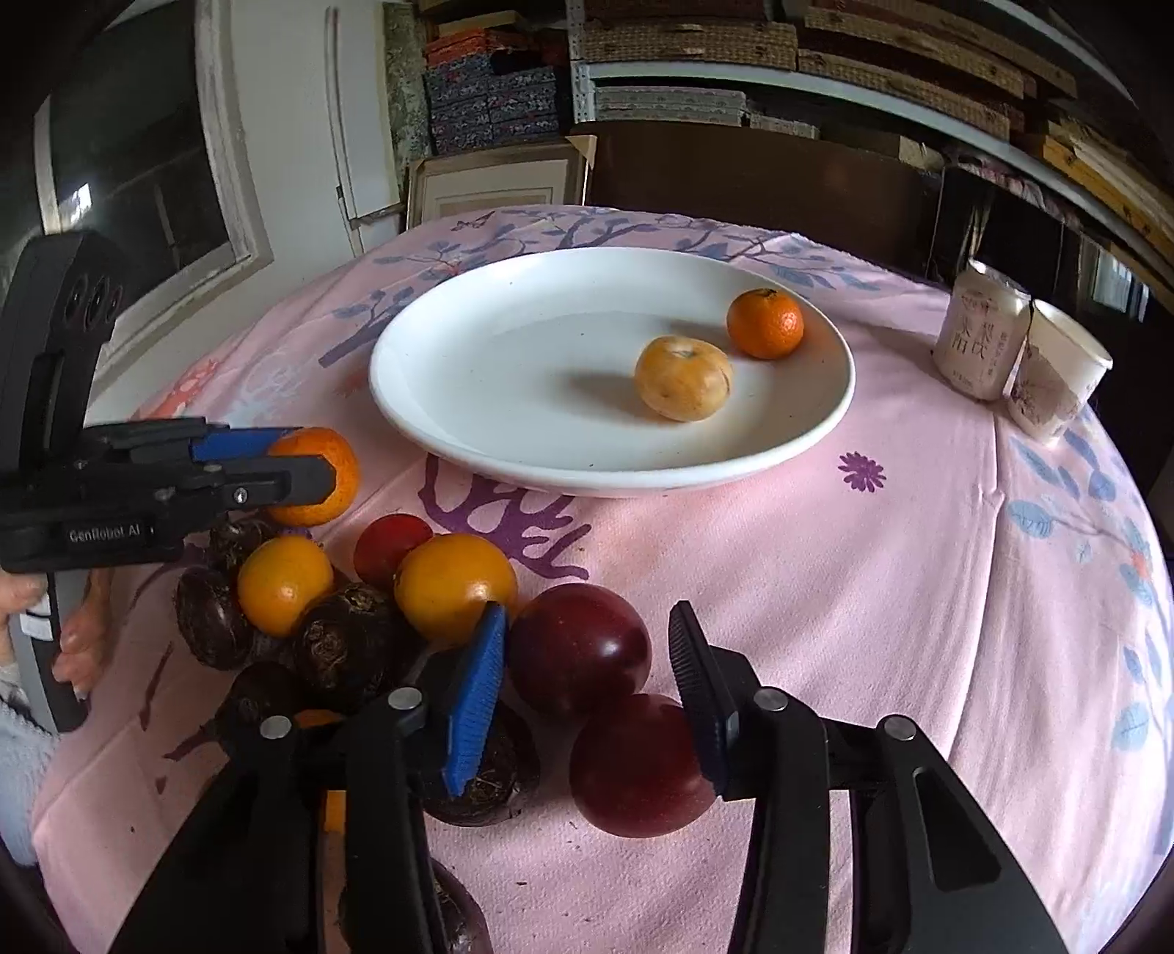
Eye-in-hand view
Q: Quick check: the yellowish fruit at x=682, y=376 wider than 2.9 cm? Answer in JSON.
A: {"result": true}
